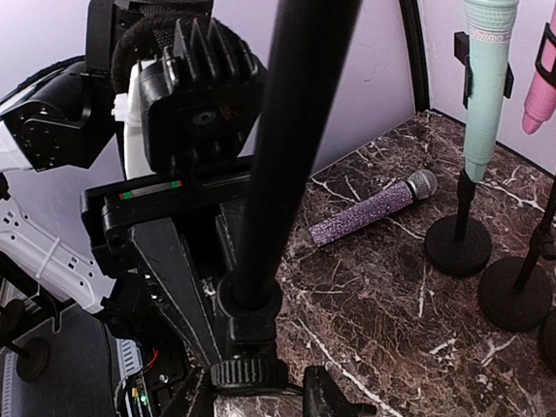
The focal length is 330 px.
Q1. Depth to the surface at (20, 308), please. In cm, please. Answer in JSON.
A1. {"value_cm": 64.3}

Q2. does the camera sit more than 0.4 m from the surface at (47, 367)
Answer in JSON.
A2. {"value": true}

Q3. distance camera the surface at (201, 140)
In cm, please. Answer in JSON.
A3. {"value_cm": 10.0}

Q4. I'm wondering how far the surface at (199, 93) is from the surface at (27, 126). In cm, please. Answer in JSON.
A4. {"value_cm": 18.0}

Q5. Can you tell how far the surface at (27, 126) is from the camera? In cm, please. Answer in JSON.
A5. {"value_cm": 17.5}

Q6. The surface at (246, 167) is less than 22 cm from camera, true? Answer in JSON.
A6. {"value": true}

